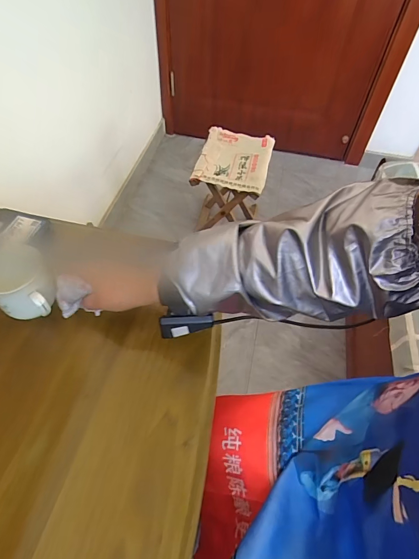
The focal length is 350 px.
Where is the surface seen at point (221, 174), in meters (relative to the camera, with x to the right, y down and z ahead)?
(0.039, -0.345, 1.134)

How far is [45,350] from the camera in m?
0.48

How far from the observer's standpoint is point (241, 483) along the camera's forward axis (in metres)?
0.48

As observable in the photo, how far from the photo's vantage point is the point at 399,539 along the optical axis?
277 mm

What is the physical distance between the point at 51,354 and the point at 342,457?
0.40 metres

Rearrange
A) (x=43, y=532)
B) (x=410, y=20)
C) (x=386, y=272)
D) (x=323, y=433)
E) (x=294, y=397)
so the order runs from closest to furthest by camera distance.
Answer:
(x=386, y=272), (x=43, y=532), (x=323, y=433), (x=294, y=397), (x=410, y=20)

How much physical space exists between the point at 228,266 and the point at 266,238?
50 millimetres

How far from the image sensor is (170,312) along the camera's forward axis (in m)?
0.46

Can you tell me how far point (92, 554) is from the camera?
14.11 inches

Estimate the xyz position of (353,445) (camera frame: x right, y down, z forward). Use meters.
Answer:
(0.173, 0.199, 0.421)

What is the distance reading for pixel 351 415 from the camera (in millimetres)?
439

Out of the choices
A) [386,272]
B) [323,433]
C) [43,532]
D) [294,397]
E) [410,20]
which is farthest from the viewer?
[410,20]

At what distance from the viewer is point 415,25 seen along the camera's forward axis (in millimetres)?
1292

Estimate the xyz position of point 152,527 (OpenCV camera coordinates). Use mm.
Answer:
(-60, 260, 371)

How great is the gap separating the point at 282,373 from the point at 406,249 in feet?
2.78

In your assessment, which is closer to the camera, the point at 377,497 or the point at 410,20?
the point at 377,497

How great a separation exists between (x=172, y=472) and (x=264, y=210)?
1.29 meters

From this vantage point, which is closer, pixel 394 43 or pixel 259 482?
pixel 259 482

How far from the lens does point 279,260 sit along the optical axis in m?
0.35

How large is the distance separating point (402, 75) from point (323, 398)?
4.948 feet

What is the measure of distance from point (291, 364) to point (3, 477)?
832mm

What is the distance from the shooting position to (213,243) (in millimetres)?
396

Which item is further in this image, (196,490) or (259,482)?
(259,482)
